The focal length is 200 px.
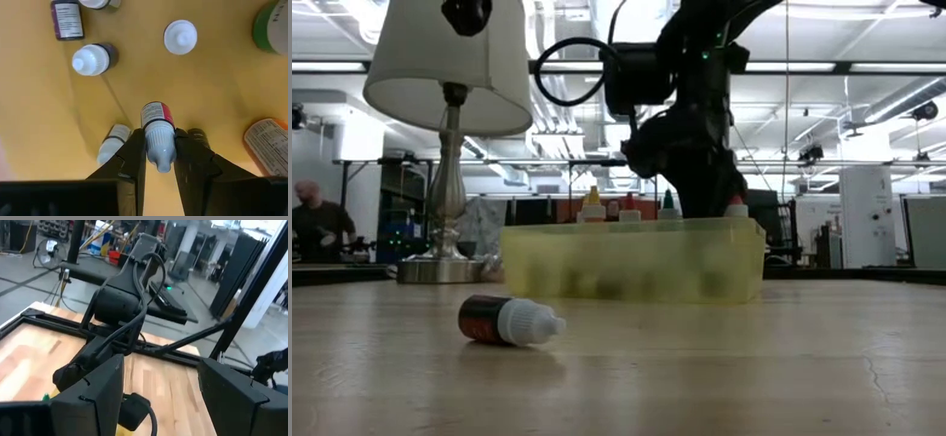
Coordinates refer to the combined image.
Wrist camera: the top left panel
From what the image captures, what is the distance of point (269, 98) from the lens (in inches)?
5.51

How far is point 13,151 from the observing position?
0.608ft

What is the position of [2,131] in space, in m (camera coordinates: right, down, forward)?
(-0.131, 0.021, 0.179)

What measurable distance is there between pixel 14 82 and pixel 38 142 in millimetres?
57

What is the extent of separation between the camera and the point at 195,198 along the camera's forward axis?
2.92 inches

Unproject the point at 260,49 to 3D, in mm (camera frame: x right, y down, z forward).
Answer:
(78, -39, 128)

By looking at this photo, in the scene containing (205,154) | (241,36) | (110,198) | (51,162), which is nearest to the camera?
(110,198)

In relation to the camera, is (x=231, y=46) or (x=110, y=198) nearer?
(x=110, y=198)

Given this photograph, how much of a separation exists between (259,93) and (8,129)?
214 mm

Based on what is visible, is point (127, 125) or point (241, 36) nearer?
point (241, 36)

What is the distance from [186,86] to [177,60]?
0.065 ft

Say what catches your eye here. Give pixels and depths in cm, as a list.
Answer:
- small vial [158, 135]: 9.6 cm

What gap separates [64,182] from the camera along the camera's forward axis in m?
0.04

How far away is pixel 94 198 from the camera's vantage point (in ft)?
0.12

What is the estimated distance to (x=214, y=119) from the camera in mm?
150

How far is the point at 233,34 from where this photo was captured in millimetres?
129

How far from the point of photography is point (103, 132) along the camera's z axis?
16.6 centimetres

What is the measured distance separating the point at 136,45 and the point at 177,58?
3.1cm
